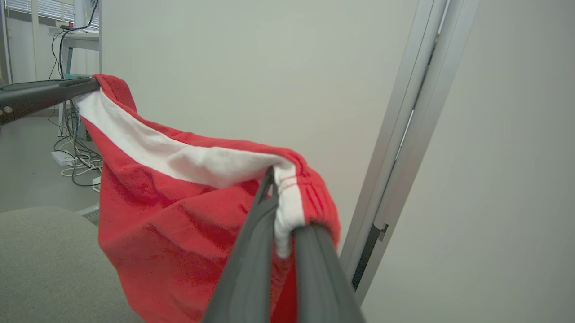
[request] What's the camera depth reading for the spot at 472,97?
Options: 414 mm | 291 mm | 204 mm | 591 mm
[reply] 291 mm
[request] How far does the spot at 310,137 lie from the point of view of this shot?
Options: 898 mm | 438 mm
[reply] 438 mm
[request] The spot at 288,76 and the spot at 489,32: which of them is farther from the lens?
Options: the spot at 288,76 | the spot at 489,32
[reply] the spot at 288,76
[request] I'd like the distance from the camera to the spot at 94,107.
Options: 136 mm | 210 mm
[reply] 210 mm
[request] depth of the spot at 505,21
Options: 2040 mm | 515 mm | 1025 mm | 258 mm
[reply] 258 mm
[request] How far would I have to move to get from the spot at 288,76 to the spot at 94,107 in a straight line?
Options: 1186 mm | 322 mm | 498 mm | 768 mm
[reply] 322 mm
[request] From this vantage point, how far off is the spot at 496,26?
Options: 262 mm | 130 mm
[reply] 262 mm
